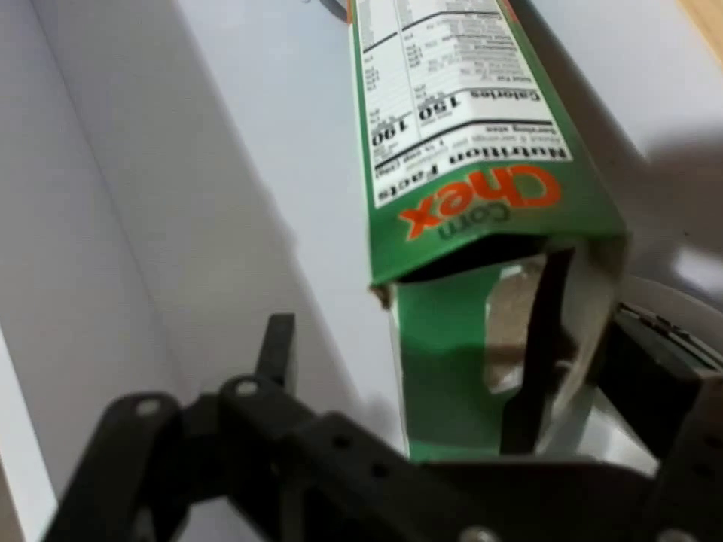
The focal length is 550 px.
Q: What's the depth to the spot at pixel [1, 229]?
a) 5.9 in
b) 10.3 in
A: b
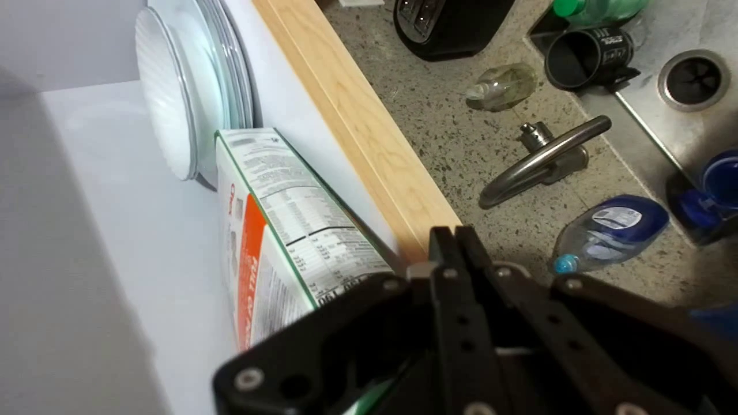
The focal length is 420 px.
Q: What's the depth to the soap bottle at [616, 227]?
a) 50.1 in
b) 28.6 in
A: b
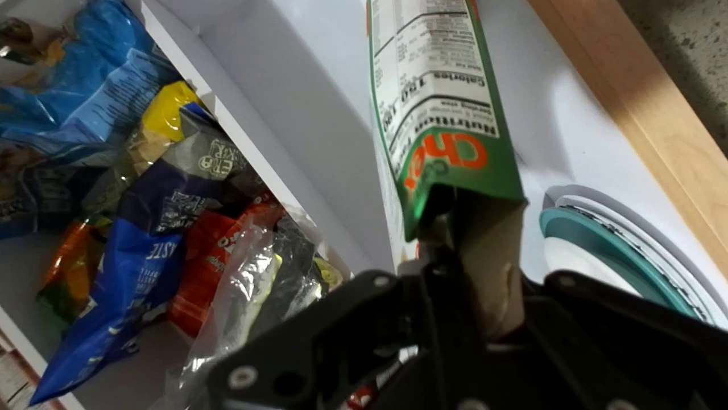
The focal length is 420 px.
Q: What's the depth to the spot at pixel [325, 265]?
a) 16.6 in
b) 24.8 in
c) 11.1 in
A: a
